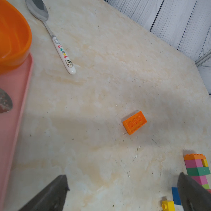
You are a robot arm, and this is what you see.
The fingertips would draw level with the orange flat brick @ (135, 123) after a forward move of 17.0 centimetres.
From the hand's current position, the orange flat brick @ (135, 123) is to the right.
